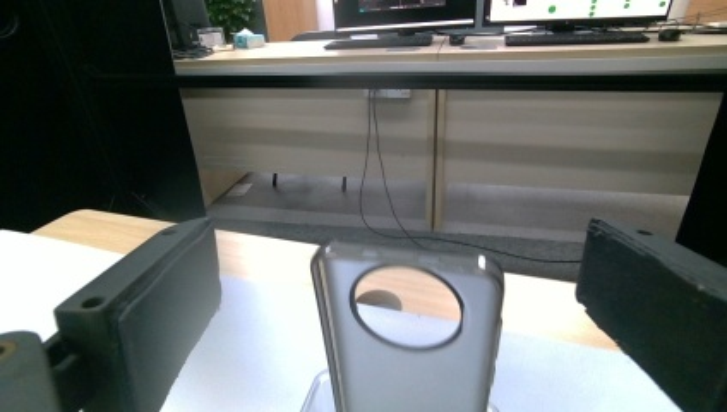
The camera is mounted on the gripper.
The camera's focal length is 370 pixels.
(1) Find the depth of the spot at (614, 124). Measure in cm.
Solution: It's about 123.3 cm away.
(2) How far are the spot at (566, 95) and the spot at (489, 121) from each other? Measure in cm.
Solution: Roughly 25.4 cm.
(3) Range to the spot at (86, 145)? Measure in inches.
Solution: Around 53.6 in.
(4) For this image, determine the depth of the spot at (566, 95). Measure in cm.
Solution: 122.8 cm, roughly.
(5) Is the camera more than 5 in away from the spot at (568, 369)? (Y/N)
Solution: Y.
